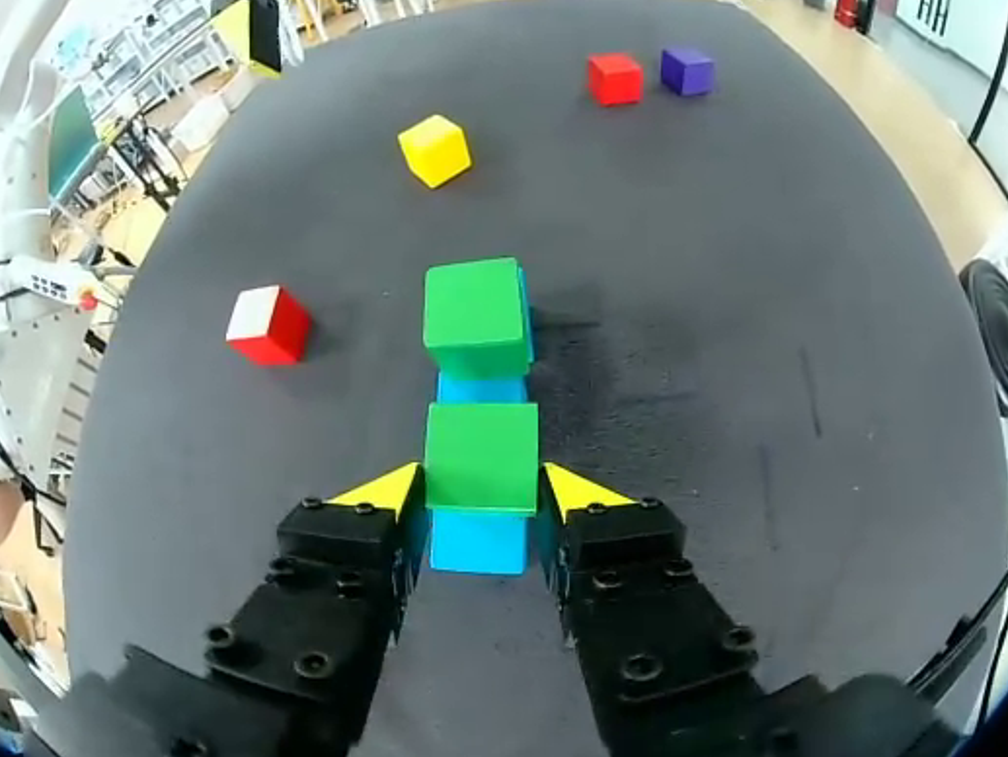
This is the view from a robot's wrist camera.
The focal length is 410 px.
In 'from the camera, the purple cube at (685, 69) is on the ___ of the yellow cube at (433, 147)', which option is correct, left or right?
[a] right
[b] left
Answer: a
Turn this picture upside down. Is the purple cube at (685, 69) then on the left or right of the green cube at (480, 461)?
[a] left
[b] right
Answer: a
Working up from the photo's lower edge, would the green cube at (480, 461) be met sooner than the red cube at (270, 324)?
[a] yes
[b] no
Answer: a
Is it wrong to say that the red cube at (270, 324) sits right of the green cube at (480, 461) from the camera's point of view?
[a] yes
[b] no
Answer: a
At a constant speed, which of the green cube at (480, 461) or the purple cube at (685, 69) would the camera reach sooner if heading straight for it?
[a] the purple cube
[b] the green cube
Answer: b
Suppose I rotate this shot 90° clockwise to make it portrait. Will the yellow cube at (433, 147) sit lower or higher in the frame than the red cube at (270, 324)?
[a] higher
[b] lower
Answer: b
